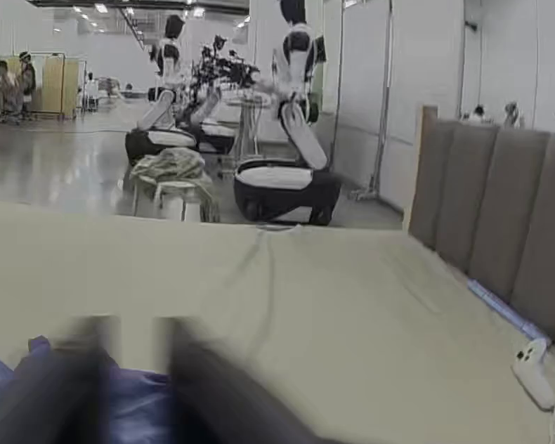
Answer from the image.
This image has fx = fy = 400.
As seen in the photo, which lies farther from the camera: point [206, 199] or point [221, 168]?
[a] point [206, 199]
[b] point [221, 168]
Answer:
[b] point [221, 168]
From this vantage point, how far off is point [327, 147]?
[a] 0.55 m
[b] 4.70 m
[c] 2.30 m
[d] 1.13 m
Answer:
[b] 4.70 m
How far away from the viewer does point [27, 178] sit?
[a] 6.93 m
[b] 1.96 m
[c] 2.99 m
[d] 4.55 m
Answer:
[c] 2.99 m
